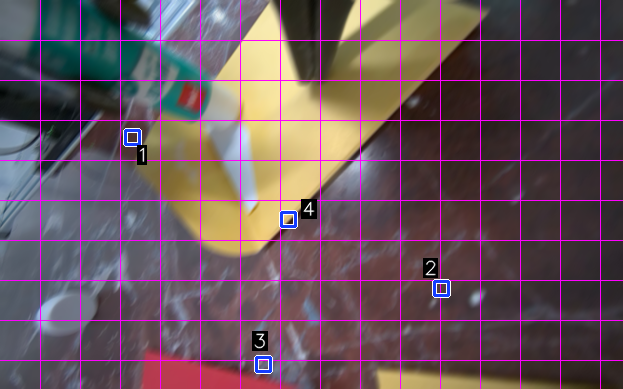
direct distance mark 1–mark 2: 24.4 cm
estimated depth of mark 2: 6.0 cm
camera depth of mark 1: 19.1 cm
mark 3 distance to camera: 8.2 cm
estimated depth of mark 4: 8.9 cm
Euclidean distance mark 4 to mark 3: 5.2 cm
